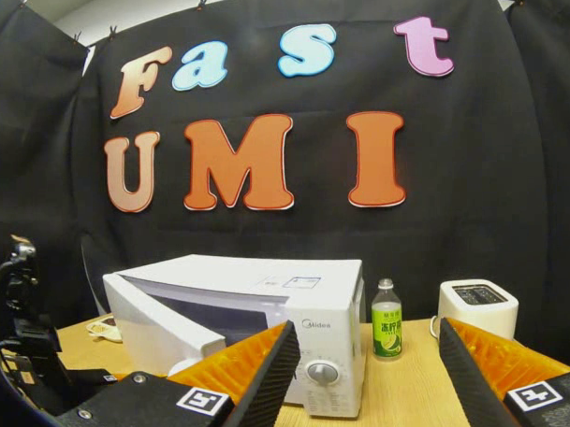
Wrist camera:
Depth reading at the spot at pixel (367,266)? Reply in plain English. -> I'd estimate 32.2 inches.
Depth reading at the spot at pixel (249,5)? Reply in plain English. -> I'd estimate 35.7 inches.
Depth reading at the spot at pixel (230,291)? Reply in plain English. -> I'd estimate 16.4 inches.
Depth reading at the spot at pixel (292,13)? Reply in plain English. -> I'd estimate 33.7 inches.
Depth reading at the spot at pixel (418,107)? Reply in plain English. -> I'd estimate 29.9 inches.
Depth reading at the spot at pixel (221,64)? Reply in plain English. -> I'd estimate 35.9 inches.
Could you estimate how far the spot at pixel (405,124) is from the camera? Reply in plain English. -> I'd estimate 30.4 inches.
